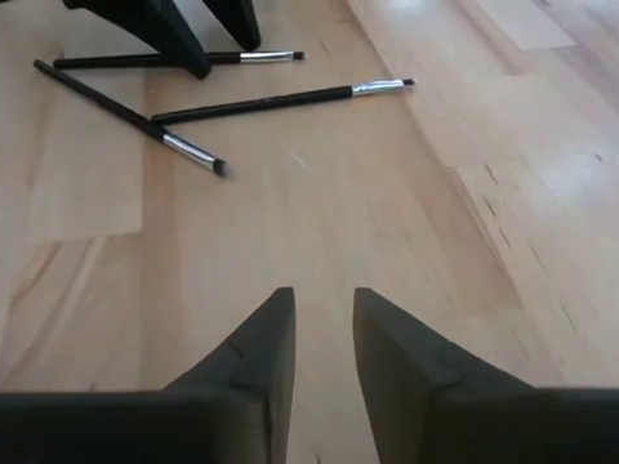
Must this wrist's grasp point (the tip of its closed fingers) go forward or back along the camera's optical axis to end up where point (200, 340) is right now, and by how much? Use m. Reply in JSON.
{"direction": "forward", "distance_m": 0.032}

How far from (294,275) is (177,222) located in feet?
0.18

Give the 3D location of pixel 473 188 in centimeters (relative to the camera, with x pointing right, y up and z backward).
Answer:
(7.4, 2.0, -19.4)

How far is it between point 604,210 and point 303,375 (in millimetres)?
155

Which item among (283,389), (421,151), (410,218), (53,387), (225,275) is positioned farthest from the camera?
(421,151)

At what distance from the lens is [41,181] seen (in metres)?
0.18

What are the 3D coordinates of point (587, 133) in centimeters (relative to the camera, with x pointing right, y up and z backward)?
(14.4, 5.1, -22.3)

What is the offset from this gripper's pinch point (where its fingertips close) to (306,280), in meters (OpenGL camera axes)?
(-0.006, 0.001, -0.050)

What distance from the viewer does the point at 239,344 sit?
0.07 m

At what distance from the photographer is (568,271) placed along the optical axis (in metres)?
0.17

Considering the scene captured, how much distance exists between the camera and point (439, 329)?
15.2cm

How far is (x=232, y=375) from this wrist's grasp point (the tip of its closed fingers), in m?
0.05

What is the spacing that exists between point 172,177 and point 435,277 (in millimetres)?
120

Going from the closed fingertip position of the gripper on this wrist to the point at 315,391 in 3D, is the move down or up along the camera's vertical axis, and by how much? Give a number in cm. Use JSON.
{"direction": "down", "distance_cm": 3.2}

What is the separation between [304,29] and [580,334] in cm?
22.4

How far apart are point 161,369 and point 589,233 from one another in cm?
18.1

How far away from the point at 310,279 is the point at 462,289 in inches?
2.29

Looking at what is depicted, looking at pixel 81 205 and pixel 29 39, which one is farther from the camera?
pixel 29 39

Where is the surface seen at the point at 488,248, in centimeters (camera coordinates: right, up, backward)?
(7.3, -0.7, -17.4)

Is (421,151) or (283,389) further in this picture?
(421,151)

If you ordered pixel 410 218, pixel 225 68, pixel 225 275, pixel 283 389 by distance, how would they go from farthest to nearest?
pixel 225 68 → pixel 410 218 → pixel 225 275 → pixel 283 389

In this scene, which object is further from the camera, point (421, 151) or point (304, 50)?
point (304, 50)

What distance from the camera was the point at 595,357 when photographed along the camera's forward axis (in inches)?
5.91

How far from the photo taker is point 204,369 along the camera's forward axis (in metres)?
0.06

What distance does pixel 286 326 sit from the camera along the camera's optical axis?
81 mm

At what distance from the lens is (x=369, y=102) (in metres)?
0.23

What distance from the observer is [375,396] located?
0.294 feet
